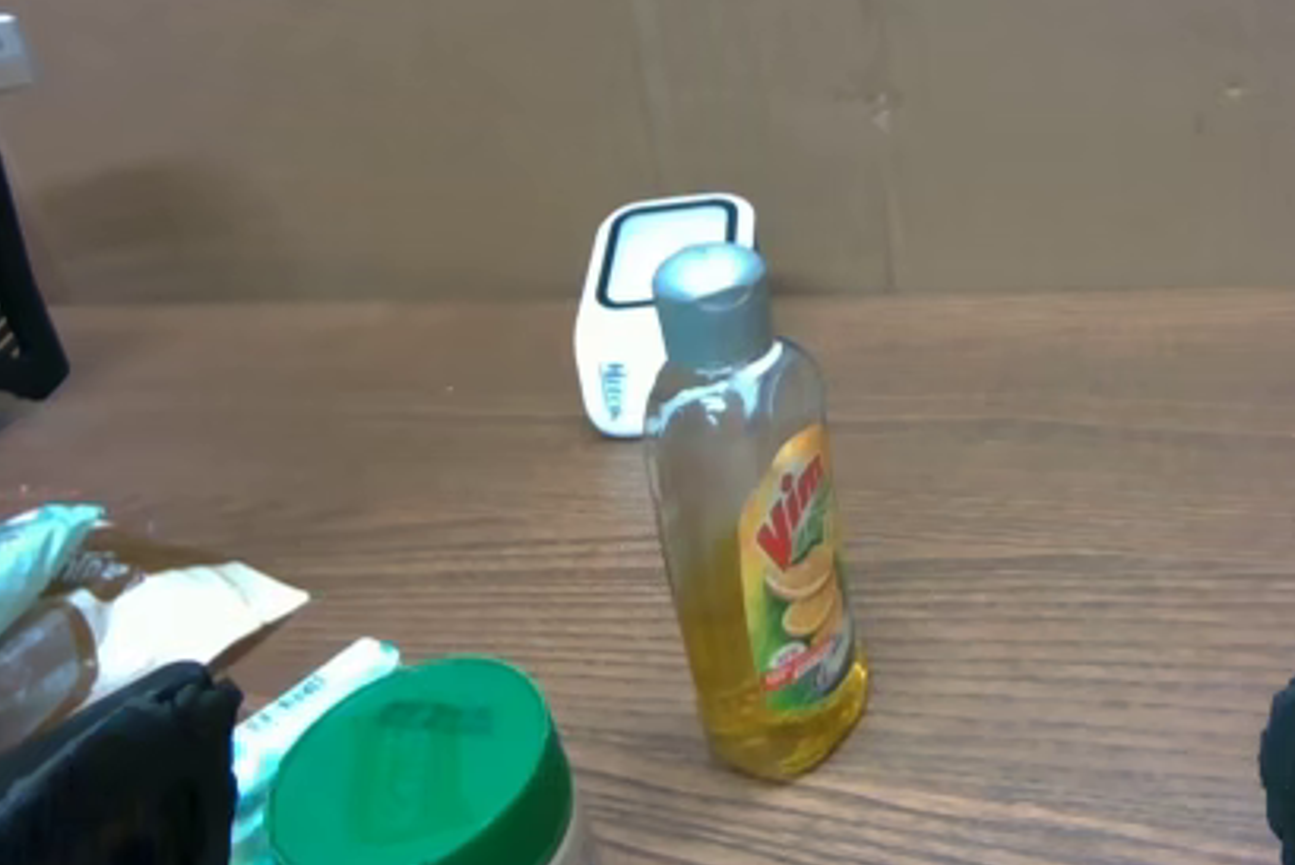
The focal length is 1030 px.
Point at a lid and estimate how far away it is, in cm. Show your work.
Location: (422, 787)
Edges: (273, 788), (571, 788)
Size in pixels = 571 - 273 = 298 px
Real size: about 6.7 cm
Depth = focal length * real size / size in pixels = 1030 * 6.7 / 298 = 23.2 cm
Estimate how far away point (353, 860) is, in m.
0.213
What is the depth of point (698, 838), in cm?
30.5
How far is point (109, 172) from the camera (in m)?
0.855
